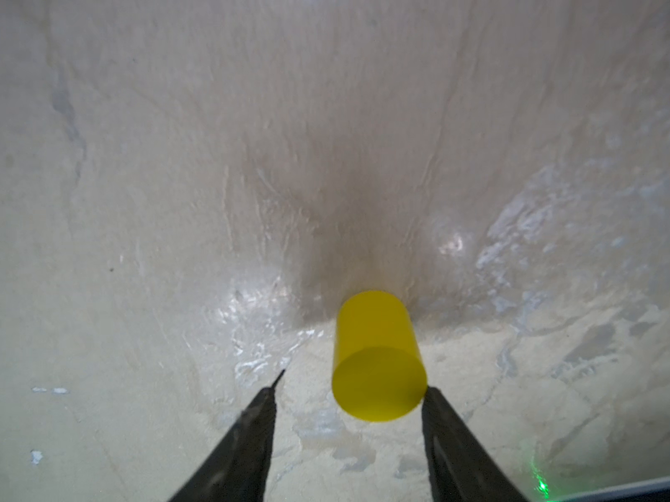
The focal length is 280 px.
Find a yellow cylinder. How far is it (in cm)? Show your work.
Location: (377, 370)
Endpoints: (333, 368), (417, 344)
Size in pixels = sqrt((417 - 333)**2 + (368 - 344)**2) = 87 px
Real size ~ 2.7 cm
Depth = focal length * real size / size in pixels = 280 * 2.7 / 87 = 8.7 cm
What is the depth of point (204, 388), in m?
0.129
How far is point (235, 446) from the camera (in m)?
0.069
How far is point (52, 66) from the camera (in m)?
0.084
